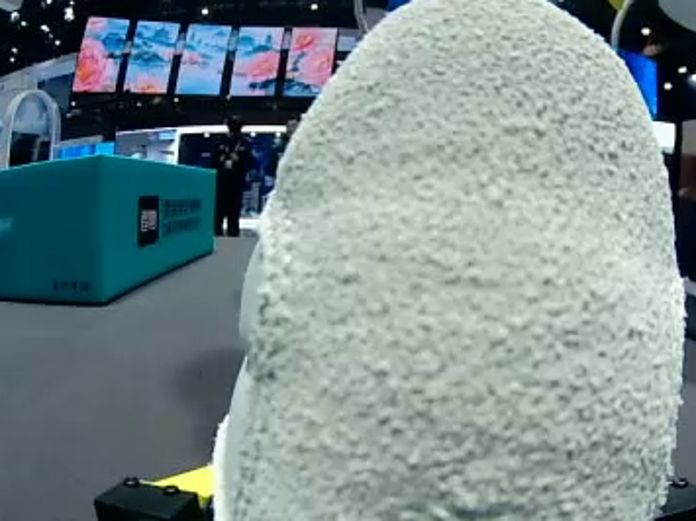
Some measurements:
- Depth of the surface at [675, 14] minus depth of the surface at [287, 518] in inches? Number only.
= 10.1
- Depth of the surface at [169, 106] minus depth of the surface at [614, 324] in inches? Number only.
= 206.4
- Depth of the surface at [265, 36] minus depth of the surface at [104, 394] in inches? Number only.
= 197.4
- From the camera, how far is the surface at [324, 118] in inches? Number only.
= 2.2
- how far the surface at [104, 394] from the surface at [287, 518]
Use inches. Number only.
= 7.7
